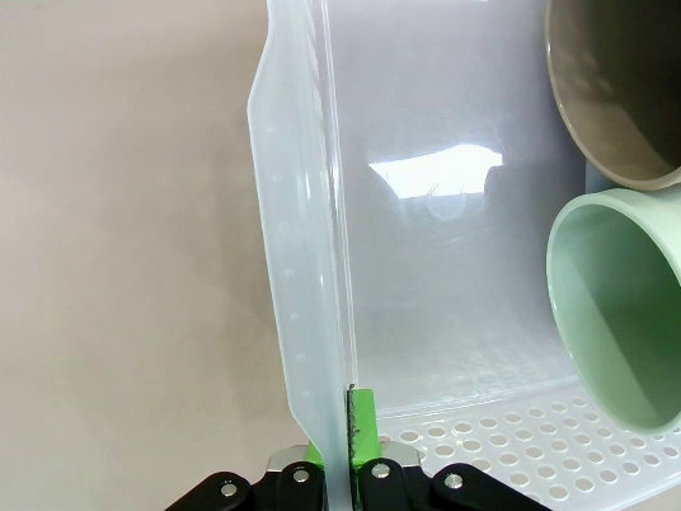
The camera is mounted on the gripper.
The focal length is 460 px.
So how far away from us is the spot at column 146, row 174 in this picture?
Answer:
about 6.6 in
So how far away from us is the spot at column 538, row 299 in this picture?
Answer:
about 8.3 in
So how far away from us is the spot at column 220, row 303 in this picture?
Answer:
about 7.3 in
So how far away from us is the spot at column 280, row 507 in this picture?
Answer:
about 3.3 in
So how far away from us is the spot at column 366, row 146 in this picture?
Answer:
about 6.8 in
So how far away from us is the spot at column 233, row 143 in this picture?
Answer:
about 6.7 in
